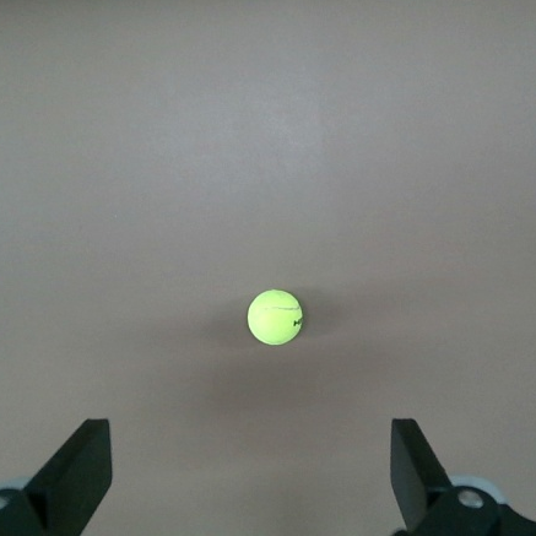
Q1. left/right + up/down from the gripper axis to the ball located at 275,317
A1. 2 mm to the right, then 53 mm down

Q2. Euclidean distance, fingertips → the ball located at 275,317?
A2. 389 mm

